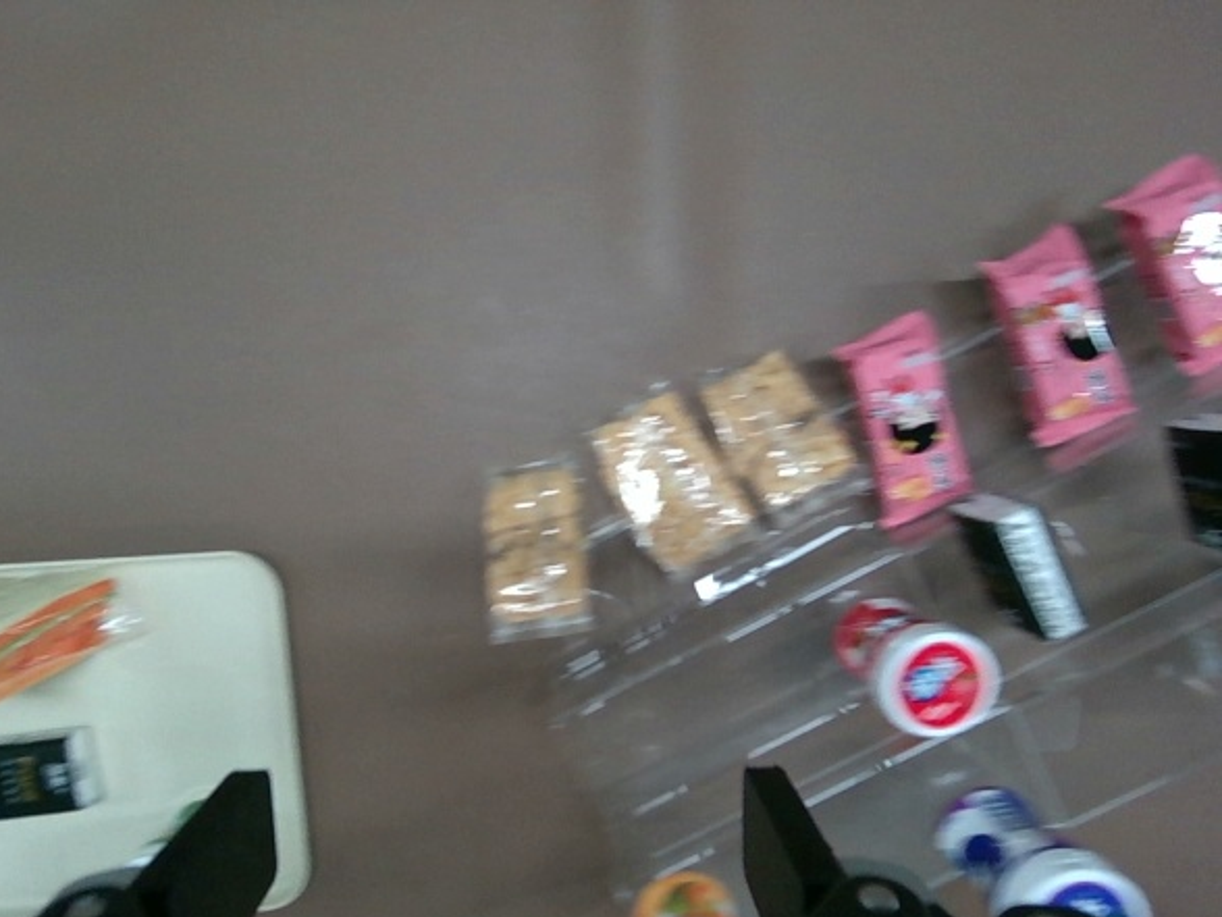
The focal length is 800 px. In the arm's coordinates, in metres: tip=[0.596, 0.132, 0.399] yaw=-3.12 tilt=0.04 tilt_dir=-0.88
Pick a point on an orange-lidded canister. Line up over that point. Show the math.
Orange-lidded canister: pixel (682, 915)
Spot straight below the gripper: (569, 528)
Gap right in the picture ≈ 0.056 m
Gap up in the picture ≈ -0.175 m
Picture right, in the arm's axes = (cos(yaw), sin(yaw)) = (cos(-3.12), sin(-3.12)) = (-1.000, -0.022)
Picture up, in the arm's axes = (-sin(yaw), cos(yaw)) = (0.022, -1.000)
Move = gap right × picture right + gap up × picture up = 0.056 × (-1.000, -0.022) + (-0.175) × (0.022, -1.000) = (-0.060, 0.174) m
New position = tip + move = (0.596, 0.132) + (-0.060, 0.174) = (0.536, 0.306) m
Distance to move = √((-0.060)² + 0.174²) = 0.184 m
Lined up before the move (within 0.02 m)? 0.184 ≥ 0.02, so no
